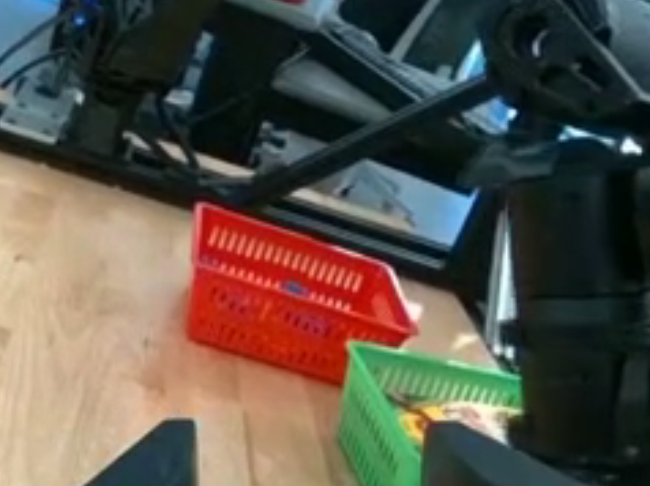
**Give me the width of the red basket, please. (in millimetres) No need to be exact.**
About 140 millimetres

